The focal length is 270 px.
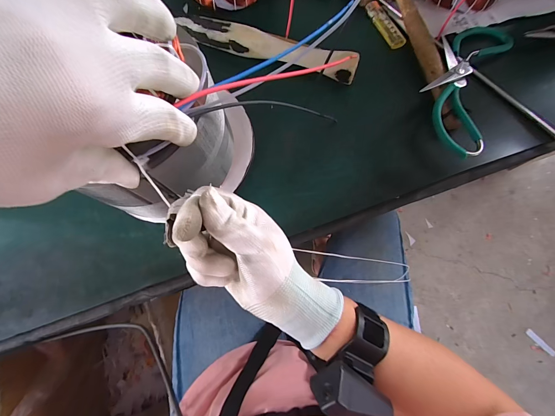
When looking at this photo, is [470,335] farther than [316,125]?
Yes

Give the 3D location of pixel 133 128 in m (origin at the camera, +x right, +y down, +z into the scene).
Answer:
(-0.067, -0.037, 0.125)

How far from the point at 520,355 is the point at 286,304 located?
1.23 m

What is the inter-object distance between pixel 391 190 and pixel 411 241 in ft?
3.05

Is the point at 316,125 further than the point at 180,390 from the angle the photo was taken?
No

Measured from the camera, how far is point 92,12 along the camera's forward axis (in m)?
0.11

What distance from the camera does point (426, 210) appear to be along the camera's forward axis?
45.80 inches

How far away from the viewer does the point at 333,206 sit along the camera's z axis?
0.33 metres

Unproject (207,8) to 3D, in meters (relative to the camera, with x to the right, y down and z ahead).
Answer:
(-0.112, -0.319, 0.430)

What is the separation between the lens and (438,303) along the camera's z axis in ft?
3.51

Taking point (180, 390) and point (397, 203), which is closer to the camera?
point (397, 203)

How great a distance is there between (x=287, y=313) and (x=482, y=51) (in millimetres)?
423

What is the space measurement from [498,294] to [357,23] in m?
1.19

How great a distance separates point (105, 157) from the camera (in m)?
0.15

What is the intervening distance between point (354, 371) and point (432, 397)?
0.270 feet

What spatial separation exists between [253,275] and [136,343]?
2.930 ft

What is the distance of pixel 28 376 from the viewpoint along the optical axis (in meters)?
0.61

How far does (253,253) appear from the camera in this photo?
197mm

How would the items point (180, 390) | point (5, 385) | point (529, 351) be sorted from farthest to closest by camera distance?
point (529, 351)
point (5, 385)
point (180, 390)

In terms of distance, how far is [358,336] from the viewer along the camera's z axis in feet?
0.75

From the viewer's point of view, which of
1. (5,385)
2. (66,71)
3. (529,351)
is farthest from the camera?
(529,351)

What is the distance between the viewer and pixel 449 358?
25.1 centimetres

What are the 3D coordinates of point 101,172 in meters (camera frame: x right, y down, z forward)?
(-0.101, -0.021, 0.154)
